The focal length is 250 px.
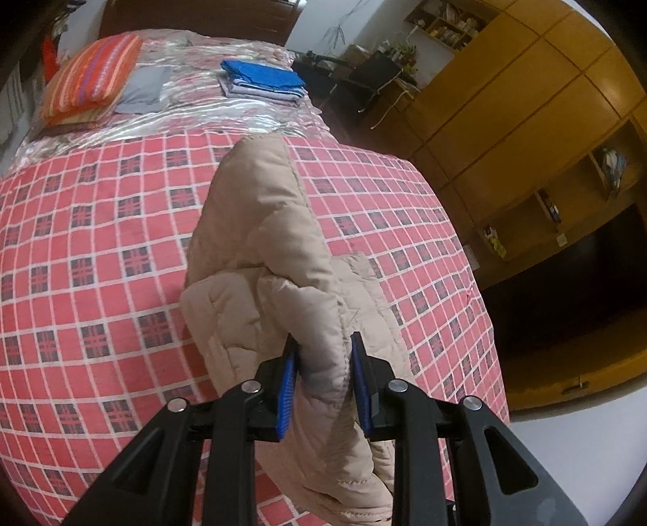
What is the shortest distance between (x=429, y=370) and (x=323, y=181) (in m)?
0.45

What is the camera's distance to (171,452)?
44mm

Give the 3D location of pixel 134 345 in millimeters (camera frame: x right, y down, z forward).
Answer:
(-239, 86, 238)

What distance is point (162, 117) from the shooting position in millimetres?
763

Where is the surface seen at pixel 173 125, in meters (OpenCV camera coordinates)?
(-0.654, -0.662, 0.779)

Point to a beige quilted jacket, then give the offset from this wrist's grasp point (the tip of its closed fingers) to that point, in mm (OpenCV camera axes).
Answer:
(263, 243), offset (-27, -50, -20)

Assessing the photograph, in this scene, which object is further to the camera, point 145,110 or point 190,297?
point 145,110

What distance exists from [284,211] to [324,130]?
1.26 metres

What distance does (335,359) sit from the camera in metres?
0.10

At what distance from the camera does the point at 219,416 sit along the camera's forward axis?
2.42 inches

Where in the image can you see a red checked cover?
[101, 243]

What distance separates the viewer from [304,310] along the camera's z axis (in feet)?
0.32

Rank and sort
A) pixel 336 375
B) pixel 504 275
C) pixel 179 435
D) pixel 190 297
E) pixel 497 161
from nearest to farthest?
pixel 179 435 < pixel 336 375 < pixel 190 297 < pixel 497 161 < pixel 504 275

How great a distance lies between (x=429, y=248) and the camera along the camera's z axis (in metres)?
0.58

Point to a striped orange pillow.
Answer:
[93,77]

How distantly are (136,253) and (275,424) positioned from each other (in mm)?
339

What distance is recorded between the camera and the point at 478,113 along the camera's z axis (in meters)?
1.10

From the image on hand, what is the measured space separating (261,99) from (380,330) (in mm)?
1287

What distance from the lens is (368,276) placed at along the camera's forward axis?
435 mm

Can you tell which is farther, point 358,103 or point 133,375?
point 358,103
